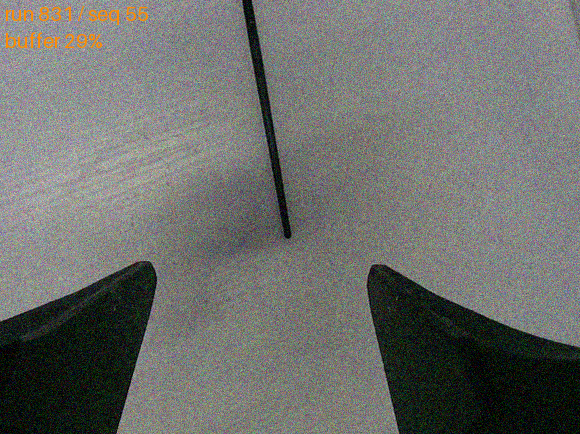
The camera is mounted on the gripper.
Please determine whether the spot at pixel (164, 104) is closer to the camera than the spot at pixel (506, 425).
No.
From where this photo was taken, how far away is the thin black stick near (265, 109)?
9.3 in.
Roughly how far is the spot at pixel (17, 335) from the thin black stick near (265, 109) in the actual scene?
7.4 in.
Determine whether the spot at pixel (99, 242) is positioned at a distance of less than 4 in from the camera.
No.
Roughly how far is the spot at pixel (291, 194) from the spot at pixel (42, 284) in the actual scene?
6.2 in.
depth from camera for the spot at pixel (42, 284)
8.7 in.
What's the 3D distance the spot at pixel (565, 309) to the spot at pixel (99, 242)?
13.1 in.
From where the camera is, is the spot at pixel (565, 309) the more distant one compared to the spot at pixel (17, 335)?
Yes.
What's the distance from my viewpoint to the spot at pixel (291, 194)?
9.7 in.
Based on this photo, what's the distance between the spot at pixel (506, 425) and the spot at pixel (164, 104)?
8.6 in.
